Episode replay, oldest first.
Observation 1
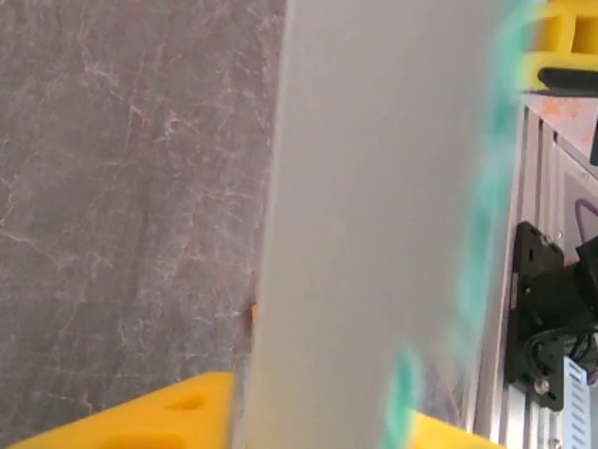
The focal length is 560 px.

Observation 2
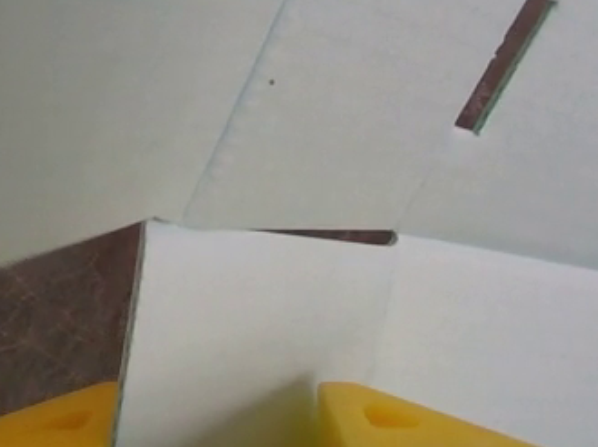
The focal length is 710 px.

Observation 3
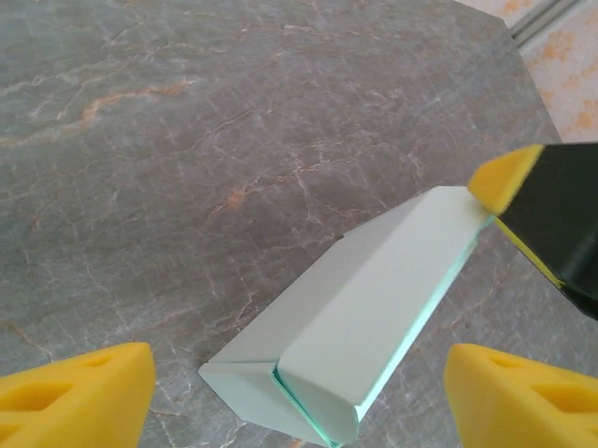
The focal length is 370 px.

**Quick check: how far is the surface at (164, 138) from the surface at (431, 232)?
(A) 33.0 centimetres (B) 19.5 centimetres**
(B) 19.5 centimetres

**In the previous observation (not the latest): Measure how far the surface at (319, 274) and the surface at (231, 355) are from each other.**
1.7 centimetres

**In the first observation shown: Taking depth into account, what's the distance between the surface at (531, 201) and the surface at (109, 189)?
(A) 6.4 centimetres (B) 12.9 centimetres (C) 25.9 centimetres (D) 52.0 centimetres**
(D) 52.0 centimetres

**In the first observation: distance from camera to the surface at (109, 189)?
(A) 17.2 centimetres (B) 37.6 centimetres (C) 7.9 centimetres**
(B) 37.6 centimetres

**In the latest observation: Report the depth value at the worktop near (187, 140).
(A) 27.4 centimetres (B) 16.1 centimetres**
(A) 27.4 centimetres

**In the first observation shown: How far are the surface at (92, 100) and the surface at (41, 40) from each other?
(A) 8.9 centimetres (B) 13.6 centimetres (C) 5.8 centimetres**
(C) 5.8 centimetres

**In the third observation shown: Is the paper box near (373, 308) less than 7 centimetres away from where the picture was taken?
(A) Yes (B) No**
(B) No

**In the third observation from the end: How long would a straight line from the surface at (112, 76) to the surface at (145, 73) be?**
2.9 centimetres

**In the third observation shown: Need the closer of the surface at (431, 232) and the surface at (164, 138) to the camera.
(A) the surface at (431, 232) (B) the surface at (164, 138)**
(A) the surface at (431, 232)

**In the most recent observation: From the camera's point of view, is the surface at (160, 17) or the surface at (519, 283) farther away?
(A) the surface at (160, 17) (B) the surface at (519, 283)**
(B) the surface at (519, 283)

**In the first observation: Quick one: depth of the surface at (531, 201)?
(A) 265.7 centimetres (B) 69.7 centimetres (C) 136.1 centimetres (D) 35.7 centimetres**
(B) 69.7 centimetres

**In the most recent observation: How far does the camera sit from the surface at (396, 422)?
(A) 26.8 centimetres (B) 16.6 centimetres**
(A) 26.8 centimetres

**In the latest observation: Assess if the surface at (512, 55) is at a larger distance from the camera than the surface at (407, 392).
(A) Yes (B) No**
(A) Yes

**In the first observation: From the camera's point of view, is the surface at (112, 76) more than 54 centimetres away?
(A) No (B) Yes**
(A) No

